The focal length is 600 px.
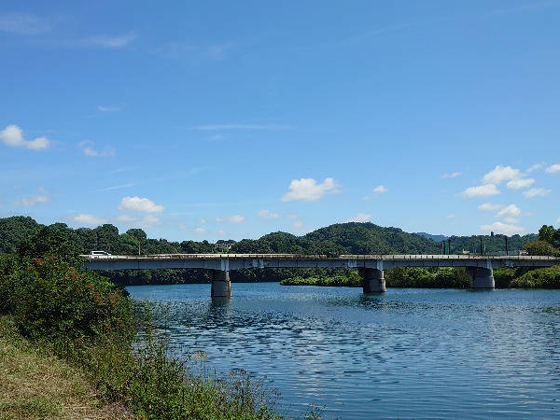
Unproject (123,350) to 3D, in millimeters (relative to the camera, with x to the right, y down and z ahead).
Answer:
(-5979, 5374, 22471)

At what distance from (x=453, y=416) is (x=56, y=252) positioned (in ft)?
176

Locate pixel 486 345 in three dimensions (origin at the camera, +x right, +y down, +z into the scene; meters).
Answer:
(13.36, 8.80, 39.44)

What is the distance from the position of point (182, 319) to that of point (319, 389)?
1542 inches

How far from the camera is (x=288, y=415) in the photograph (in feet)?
66.3

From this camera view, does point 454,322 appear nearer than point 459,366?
No

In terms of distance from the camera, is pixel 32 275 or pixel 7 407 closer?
pixel 7 407

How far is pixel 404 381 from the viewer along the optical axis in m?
27.2

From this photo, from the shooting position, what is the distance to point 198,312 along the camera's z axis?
246 ft

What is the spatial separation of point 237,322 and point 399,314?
1984 centimetres

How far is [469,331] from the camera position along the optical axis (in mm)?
48108

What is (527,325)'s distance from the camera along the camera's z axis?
53.0 metres

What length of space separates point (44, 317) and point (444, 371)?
19.5 metres

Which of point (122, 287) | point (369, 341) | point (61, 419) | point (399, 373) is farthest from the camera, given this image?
point (122, 287)

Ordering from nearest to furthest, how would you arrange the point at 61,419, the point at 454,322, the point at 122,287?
1. the point at 61,419
2. the point at 454,322
3. the point at 122,287

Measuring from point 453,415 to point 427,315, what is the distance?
44907 mm

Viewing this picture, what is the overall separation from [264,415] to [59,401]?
19.2 feet

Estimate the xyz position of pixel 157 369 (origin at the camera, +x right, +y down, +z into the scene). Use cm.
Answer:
(-393, 510, 1888)

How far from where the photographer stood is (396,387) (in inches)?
1016

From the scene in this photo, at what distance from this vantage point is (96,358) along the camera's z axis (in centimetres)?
2164

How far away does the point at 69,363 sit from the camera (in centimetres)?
2269

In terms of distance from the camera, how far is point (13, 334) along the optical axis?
26204 mm
